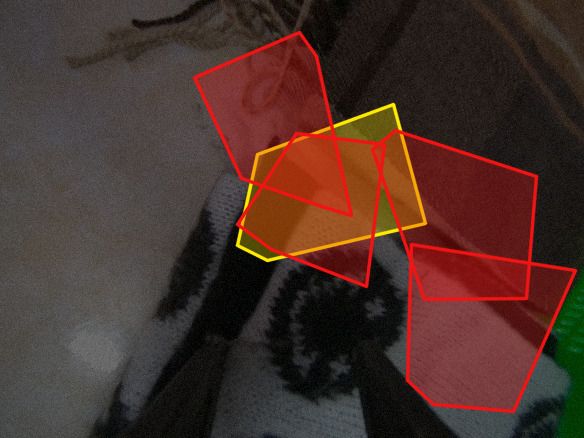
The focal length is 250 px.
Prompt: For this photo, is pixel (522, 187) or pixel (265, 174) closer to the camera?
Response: Pixel (265, 174) sits closer.

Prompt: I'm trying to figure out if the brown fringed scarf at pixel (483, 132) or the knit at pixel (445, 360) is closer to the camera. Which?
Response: That would be the knit.

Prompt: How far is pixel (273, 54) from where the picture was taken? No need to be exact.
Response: 14 centimeters.

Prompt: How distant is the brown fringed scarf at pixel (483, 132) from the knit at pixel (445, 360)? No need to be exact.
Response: They're about 12 centimeters apart.

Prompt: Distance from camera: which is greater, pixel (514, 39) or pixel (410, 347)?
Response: Pixel (514, 39), it's more distant.

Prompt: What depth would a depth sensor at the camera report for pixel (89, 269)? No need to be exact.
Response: Roughly 12 centimeters.

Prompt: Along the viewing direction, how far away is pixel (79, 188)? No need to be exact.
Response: Roughly 12 centimeters.

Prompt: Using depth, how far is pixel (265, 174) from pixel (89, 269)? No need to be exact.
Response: Estimated: 10 centimeters.

